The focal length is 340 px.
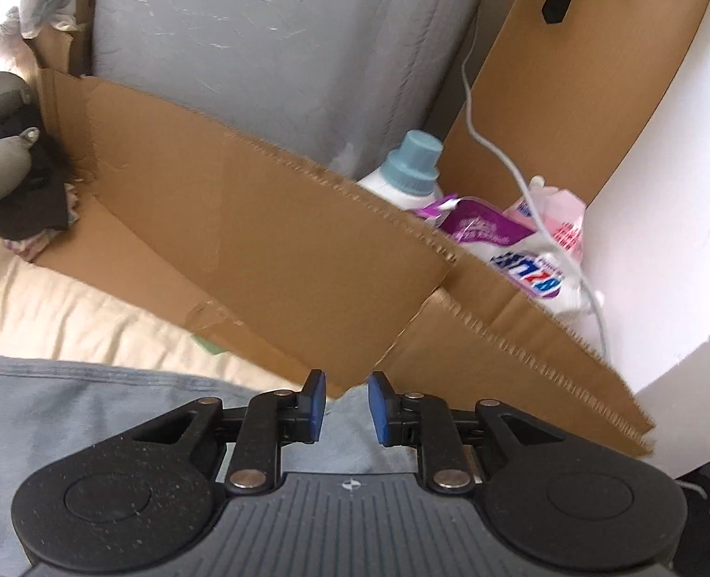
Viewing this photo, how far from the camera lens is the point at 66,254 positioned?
1.148 ft

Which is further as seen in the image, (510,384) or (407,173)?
(407,173)

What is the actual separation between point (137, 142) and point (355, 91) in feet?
0.843

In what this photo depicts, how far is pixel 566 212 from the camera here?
1.147ft

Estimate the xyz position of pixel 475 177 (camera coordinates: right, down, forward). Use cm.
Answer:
(16.6, -15.5, 44.2)

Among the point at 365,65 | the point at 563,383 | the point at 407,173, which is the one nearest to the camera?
the point at 563,383

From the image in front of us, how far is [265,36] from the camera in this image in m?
0.218

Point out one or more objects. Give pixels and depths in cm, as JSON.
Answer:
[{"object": "cardboard box", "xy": [264, 223], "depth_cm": 27.6}, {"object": "cream bed sheet", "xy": [77, 316], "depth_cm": 29.1}, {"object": "detergent bottle", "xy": [410, 167], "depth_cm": 29.5}]

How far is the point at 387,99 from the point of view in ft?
0.852

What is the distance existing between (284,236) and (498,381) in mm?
192

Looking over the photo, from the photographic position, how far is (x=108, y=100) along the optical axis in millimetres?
290

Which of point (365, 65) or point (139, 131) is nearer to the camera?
point (365, 65)

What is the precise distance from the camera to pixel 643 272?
28.1 cm

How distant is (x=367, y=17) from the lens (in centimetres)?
19.2

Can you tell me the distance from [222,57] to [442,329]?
0.289m

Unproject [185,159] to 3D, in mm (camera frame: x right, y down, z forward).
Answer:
(-162, -124, 286)

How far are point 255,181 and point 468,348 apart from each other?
19.9cm

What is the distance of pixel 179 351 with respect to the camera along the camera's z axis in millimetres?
320
